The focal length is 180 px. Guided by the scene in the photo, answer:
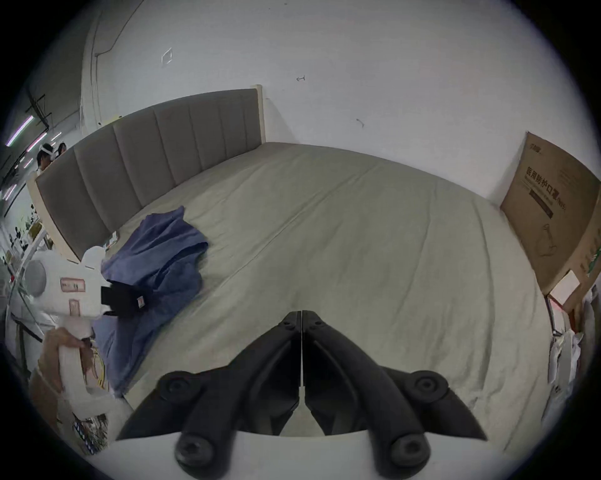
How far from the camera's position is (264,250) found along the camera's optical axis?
0.331m

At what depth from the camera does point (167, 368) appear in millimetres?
163

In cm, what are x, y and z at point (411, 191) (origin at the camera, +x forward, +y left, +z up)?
(52.5, -38.5, 17.1)

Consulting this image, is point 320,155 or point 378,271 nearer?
point 378,271

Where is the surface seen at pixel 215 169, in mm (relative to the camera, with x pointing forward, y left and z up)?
(673, 366, 304)

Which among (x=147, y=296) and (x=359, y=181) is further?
(x=359, y=181)

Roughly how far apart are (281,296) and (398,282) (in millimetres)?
200

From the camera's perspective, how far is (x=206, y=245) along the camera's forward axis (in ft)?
1.115

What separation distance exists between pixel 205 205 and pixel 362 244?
0.425 metres

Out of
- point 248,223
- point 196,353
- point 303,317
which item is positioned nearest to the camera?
point 303,317

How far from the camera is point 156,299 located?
23.2 cm

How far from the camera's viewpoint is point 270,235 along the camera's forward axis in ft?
1.184

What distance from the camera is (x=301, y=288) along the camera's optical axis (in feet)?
0.893

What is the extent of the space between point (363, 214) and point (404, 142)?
2.018 feet

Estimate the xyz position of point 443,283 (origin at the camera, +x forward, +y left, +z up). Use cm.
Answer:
(26.3, -27.4, -8.3)

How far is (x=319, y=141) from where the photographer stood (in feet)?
2.941

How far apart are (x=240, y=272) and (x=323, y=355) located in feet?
0.831

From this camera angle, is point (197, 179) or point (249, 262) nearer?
point (249, 262)

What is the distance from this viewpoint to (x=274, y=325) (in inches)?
9.02

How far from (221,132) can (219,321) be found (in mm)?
824

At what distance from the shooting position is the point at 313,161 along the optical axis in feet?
2.267

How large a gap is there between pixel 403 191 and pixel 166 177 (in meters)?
0.872

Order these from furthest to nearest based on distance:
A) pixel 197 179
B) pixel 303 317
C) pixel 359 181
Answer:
pixel 197 179 > pixel 359 181 > pixel 303 317
